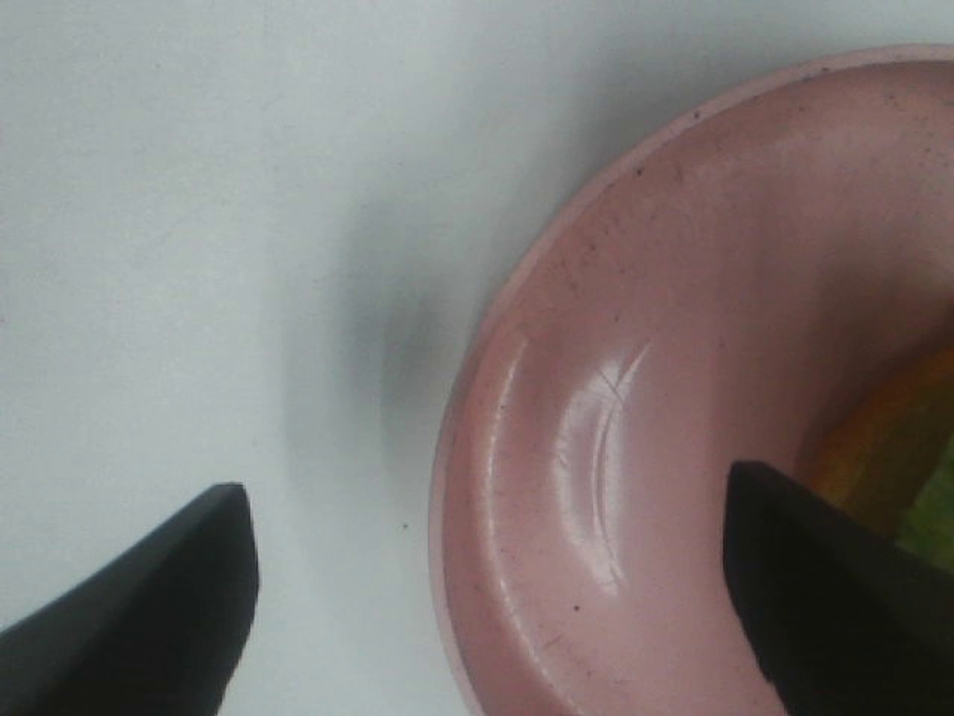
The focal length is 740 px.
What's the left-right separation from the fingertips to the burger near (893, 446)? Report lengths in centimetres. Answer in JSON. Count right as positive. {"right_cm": 9.3}
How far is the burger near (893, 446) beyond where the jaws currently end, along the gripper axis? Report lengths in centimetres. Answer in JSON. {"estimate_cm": 5.7}
